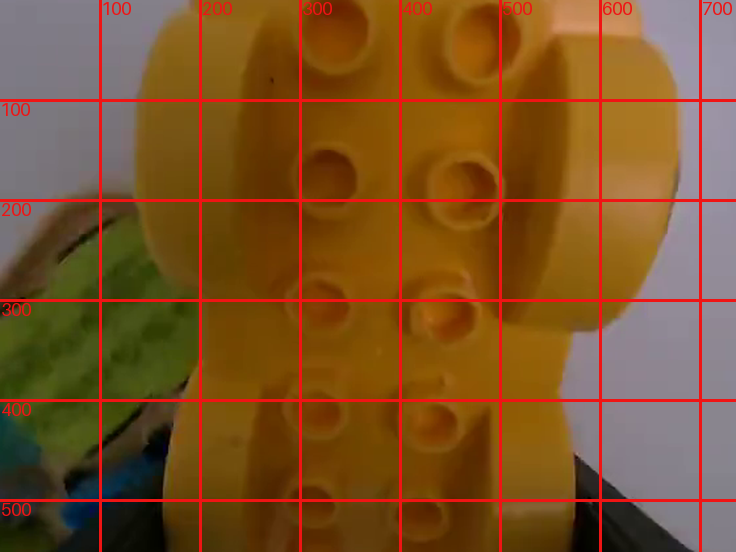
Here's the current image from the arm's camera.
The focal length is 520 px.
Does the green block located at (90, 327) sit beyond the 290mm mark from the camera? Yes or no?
no

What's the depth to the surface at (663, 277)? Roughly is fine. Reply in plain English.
It's roughly 187mm from the lens.

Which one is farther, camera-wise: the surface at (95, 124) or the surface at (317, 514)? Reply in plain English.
The farther one is the surface at (95, 124).

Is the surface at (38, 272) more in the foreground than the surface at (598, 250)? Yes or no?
no

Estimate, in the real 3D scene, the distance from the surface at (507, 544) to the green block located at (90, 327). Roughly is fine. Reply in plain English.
Around 160mm.

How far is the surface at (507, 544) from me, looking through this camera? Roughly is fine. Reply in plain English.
The depth is 68mm.

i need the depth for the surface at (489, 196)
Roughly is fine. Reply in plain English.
About 63mm.

